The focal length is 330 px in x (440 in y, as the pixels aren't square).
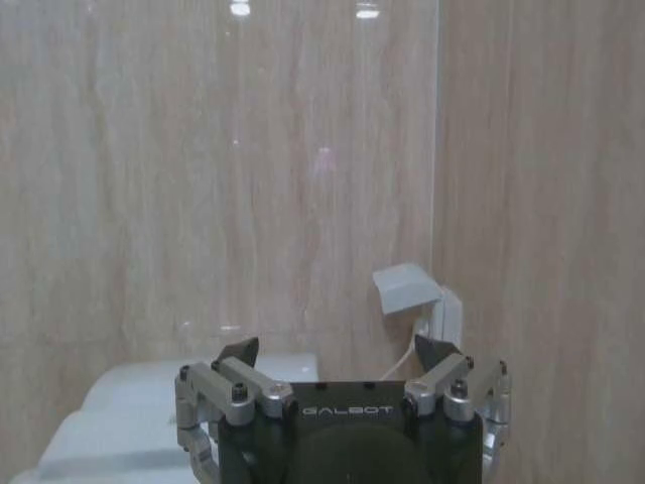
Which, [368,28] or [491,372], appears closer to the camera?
[491,372]

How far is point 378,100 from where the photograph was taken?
0.710 m

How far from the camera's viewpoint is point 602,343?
0.337 m

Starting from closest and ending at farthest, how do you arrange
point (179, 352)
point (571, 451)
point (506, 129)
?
point (571, 451) < point (506, 129) < point (179, 352)

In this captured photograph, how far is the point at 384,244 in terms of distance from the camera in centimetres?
73.8

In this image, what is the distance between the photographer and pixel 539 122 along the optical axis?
422mm

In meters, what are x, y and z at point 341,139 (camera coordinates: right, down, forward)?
(0.034, -0.172, 0.707)

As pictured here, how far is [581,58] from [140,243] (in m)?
0.774

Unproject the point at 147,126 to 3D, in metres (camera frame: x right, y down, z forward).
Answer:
(-0.368, -0.184, 0.672)

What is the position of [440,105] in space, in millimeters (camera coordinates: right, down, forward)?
(250, -227, 703)

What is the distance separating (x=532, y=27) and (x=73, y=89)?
32.56 inches

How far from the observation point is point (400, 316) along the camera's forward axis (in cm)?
75.7

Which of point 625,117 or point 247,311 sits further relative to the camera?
point 247,311

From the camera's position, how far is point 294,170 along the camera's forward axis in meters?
0.704

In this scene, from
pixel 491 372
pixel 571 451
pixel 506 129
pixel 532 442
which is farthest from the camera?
pixel 506 129

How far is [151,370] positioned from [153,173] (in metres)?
0.302

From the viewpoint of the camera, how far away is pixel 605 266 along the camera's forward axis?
334mm

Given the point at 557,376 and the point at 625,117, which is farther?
the point at 557,376

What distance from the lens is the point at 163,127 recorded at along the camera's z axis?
67.4cm

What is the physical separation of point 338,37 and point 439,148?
0.282 m

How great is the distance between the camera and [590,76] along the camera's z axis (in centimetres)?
34.8

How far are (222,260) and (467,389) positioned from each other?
64.0 centimetres

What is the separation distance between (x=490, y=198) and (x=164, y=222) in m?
0.635
